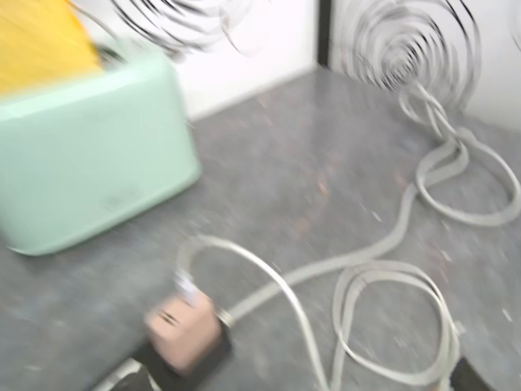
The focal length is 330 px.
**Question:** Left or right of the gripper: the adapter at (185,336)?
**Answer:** left

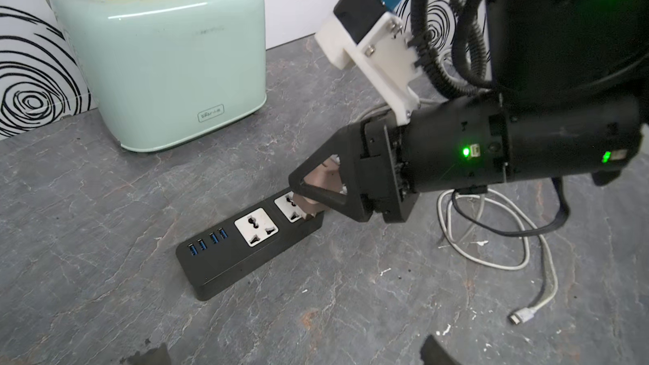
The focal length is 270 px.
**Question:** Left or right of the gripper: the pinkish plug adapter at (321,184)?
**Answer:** right

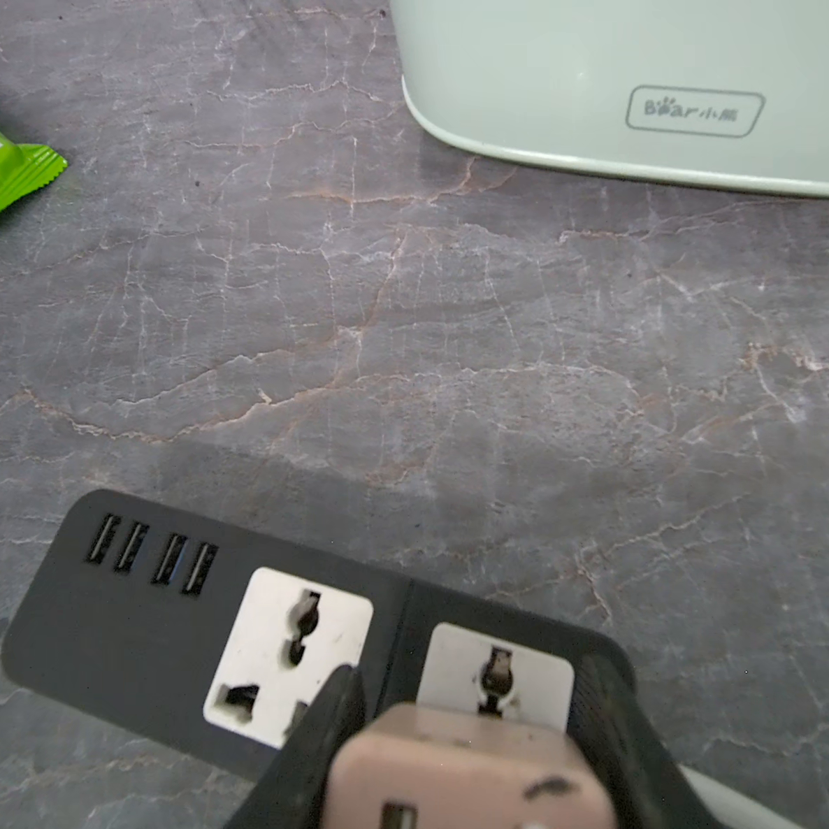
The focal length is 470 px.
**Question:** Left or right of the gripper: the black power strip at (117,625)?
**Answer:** left

